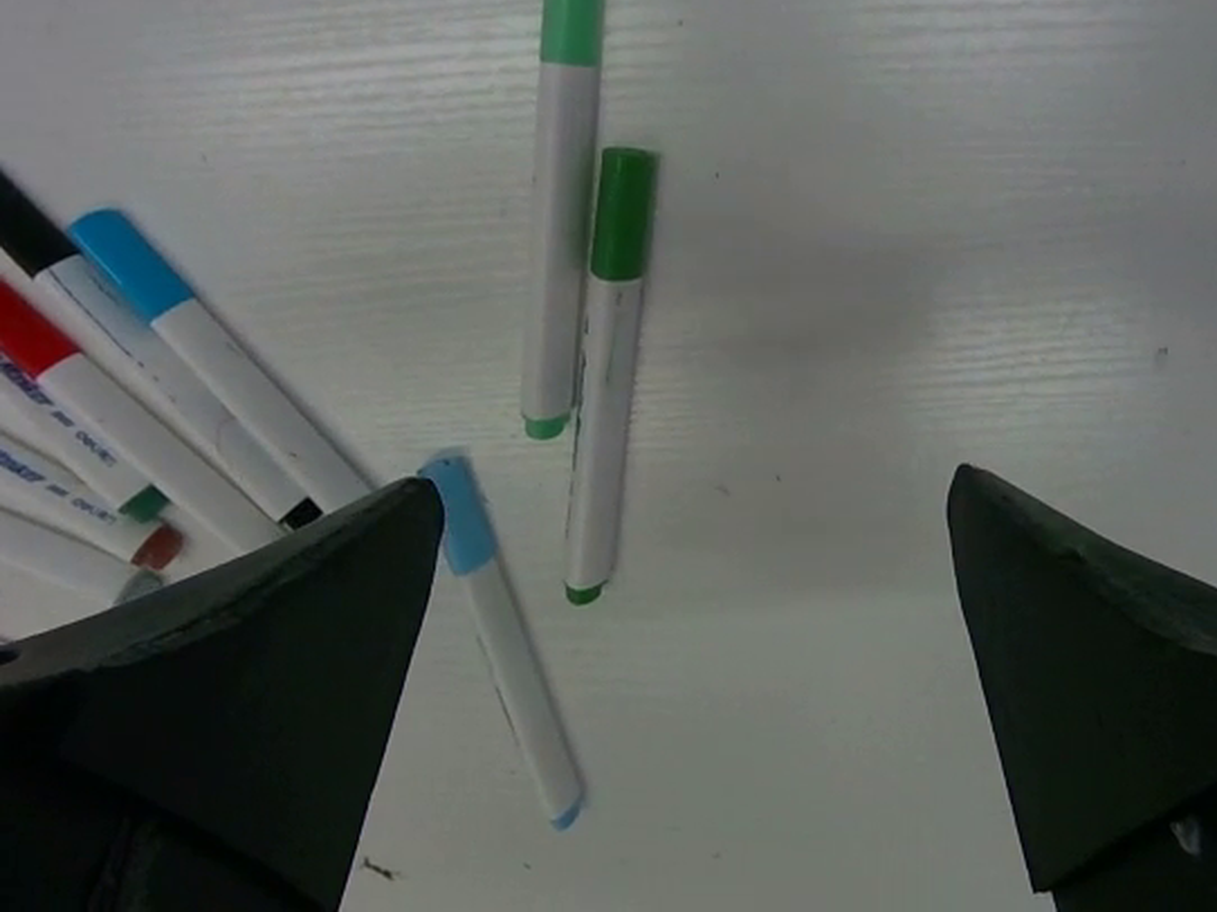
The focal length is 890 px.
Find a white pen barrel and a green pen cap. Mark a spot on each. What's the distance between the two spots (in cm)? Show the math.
White pen barrel: at (490, 603), depth: about 25.0 cm
Green pen cap: at (625, 169), depth: about 20.9 cm
Offset across the image: about 12.0 cm
Depth offset = 25.0 - 20.9 = 4.1 cm
Distance = sqrt(offset across the image^2 + depth offset^2) = sqrt(12.0^2 + 4.1^2) = 12.7 cm
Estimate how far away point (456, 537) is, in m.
0.242
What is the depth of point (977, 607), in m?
0.136
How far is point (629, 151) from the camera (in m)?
0.211
